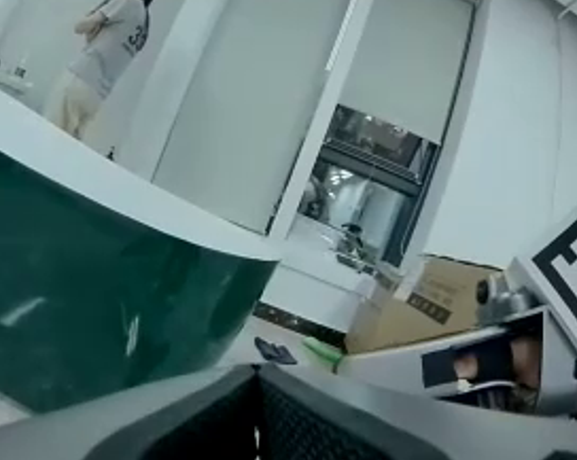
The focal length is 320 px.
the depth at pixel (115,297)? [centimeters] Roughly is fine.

I'd say 48 cm.

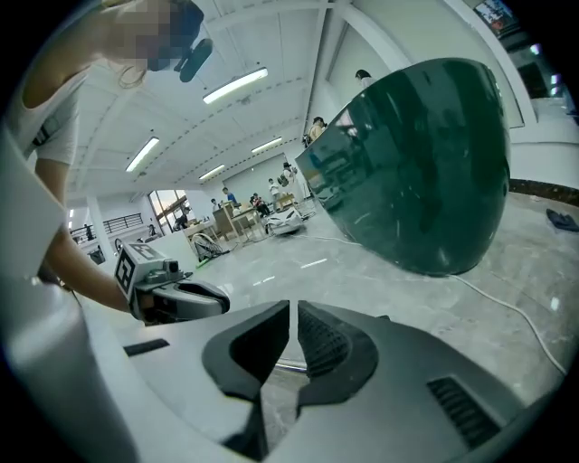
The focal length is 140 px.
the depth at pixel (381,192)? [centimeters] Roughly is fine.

I'd say 33 cm.

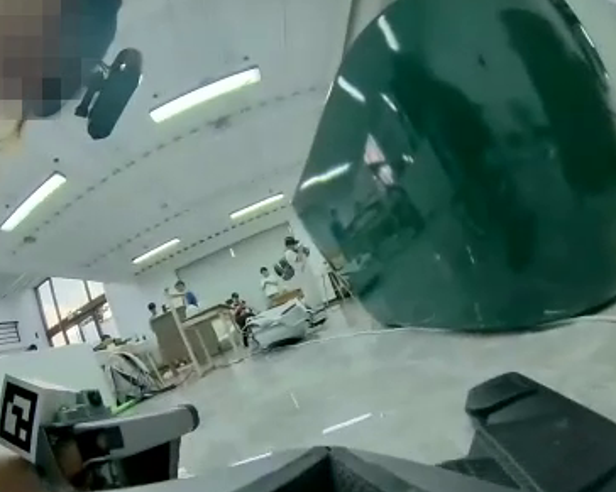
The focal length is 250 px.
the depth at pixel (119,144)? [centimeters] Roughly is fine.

I'd say 299 cm.

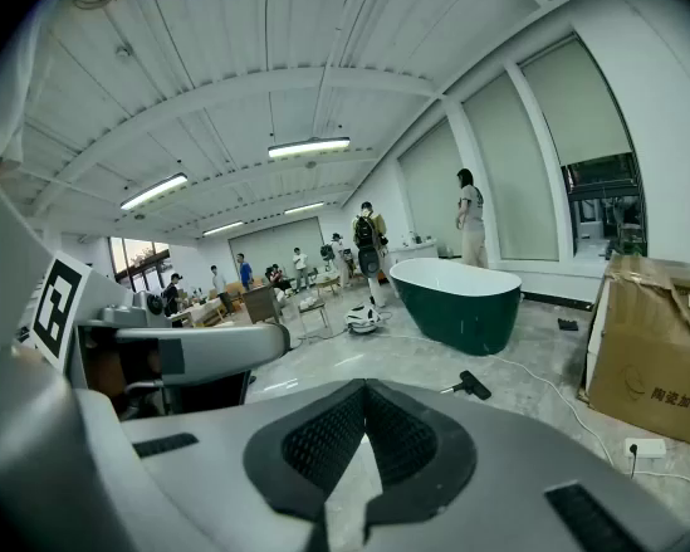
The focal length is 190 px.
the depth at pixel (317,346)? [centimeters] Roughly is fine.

I'd say 219 cm.

